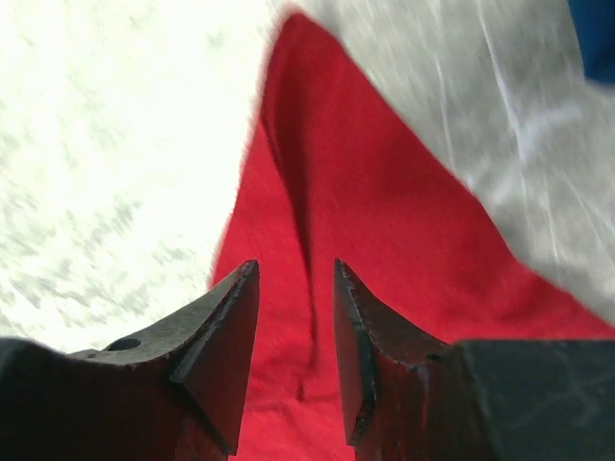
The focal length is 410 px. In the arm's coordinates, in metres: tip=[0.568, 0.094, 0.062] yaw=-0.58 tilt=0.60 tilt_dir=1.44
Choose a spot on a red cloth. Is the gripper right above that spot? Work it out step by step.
Red cloth: at (340, 183)
Where the gripper would land: (322, 233)
Offset right in the image ≈ 0.007 m
Offset up in the image ≈ 0.024 m
Image right, in the arm's axes = (cos(yaw), sin(yaw)) = (cos(-0.58), sin(-0.58)) = (0.836, -0.548)
Image up, in the arm's axes = (-sin(yaw), cos(yaw)) = (0.548, 0.836)
Move = offset right × image right + offset up × image up = 0.007 × (0.836, -0.548) + 0.024 × (0.548, 0.836) = (0.019, 0.016) m
New position = tip + move = (0.568, 0.094) + (0.019, 0.016) = (0.587, 0.110) m
Length of the move = √(0.019² + 0.016²) = 0.025 m
Lined up (within 0.02 m)? 0.025 ≥ 0.02, so no
